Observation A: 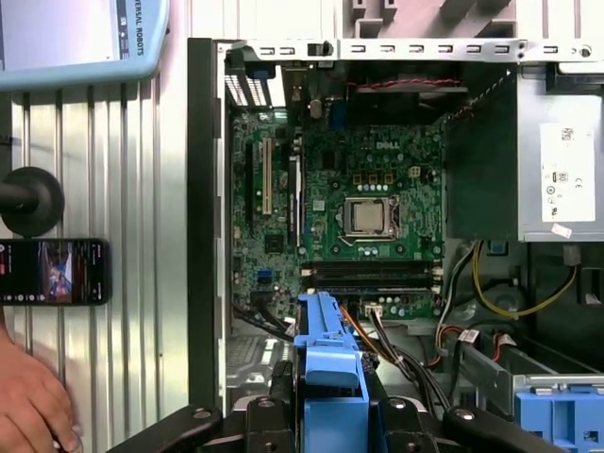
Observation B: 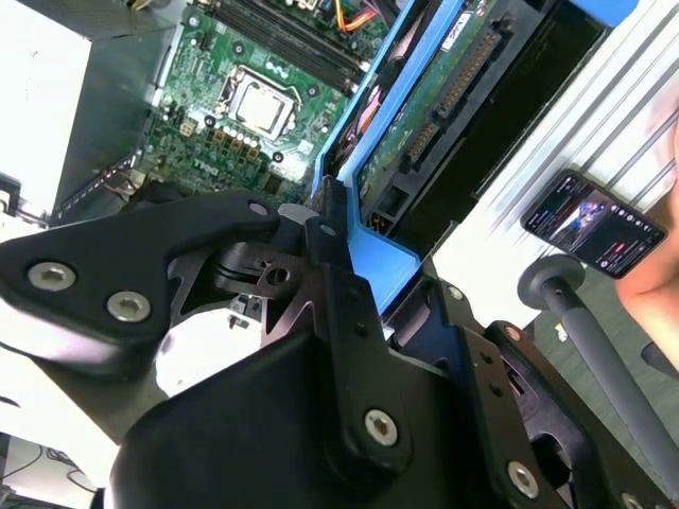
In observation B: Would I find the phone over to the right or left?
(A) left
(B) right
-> (B) right
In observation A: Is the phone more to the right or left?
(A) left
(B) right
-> (A) left
